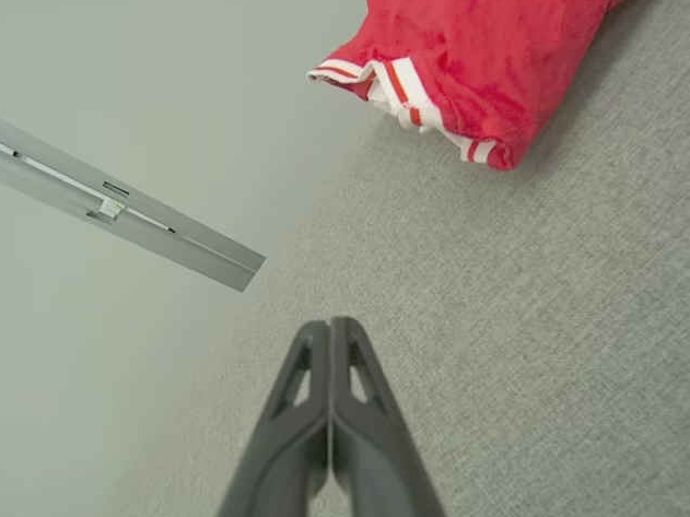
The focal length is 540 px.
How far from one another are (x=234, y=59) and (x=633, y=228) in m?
0.62

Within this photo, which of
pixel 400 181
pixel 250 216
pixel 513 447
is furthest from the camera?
pixel 250 216

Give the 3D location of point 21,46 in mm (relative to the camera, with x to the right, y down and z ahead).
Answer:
(-389, -256, 639)

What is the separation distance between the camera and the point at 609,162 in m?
0.20

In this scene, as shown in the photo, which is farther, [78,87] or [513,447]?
[78,87]

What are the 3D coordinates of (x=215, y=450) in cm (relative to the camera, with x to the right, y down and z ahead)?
(-8.2, 12.4, 33.6)

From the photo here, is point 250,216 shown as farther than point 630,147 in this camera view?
Yes

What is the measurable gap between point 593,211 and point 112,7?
64.4 centimetres

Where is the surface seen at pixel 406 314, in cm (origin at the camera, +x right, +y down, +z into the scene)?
(2.8, 2.6, 24.7)

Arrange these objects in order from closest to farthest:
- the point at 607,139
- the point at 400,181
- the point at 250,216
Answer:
the point at 607,139, the point at 400,181, the point at 250,216

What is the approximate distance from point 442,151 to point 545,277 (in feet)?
0.37

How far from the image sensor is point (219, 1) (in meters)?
0.67

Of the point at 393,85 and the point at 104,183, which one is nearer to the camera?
the point at 393,85

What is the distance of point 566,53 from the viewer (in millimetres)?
207

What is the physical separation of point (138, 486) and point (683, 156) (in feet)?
1.44

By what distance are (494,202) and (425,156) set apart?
0.07 meters

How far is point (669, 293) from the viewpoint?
0.16 m

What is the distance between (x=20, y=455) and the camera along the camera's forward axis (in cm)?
91.6

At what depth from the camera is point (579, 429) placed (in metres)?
0.16

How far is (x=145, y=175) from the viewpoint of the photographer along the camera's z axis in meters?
0.74

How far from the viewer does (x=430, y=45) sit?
0.24 m

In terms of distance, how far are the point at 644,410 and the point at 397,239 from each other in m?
0.15

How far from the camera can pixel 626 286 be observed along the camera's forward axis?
0.560ft
